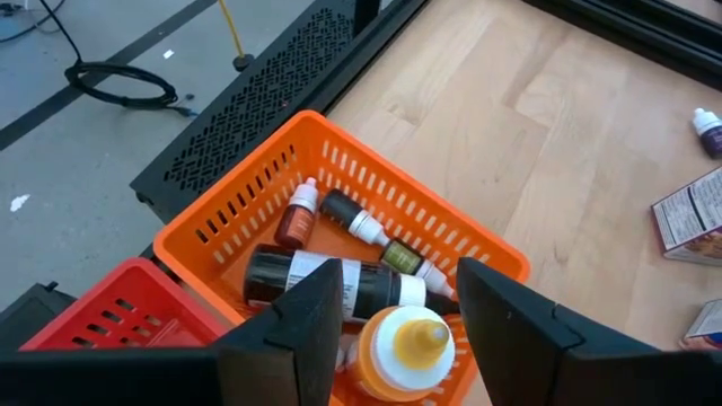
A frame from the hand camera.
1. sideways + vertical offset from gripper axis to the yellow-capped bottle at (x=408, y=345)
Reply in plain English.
Move 4 millimeters to the right and 25 millimeters down.
